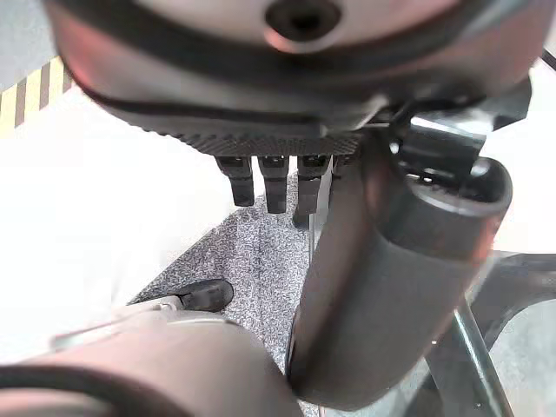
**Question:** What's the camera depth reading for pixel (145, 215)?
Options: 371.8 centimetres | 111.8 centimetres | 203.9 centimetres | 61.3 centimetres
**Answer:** 61.3 centimetres

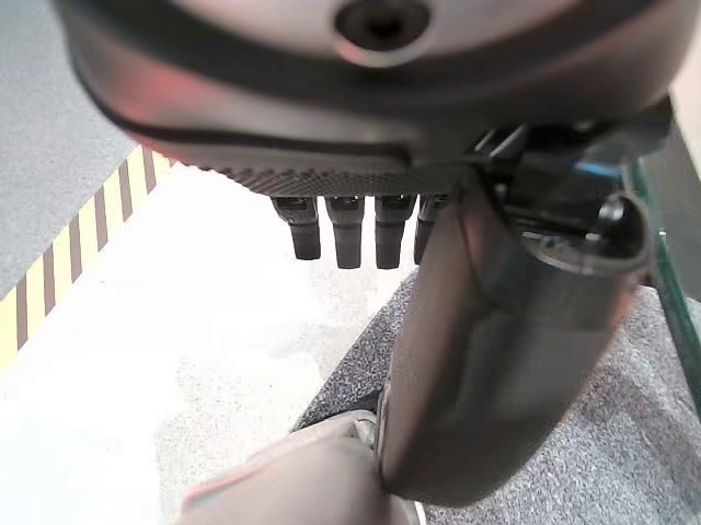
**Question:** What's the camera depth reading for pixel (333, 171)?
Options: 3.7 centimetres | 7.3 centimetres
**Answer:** 7.3 centimetres

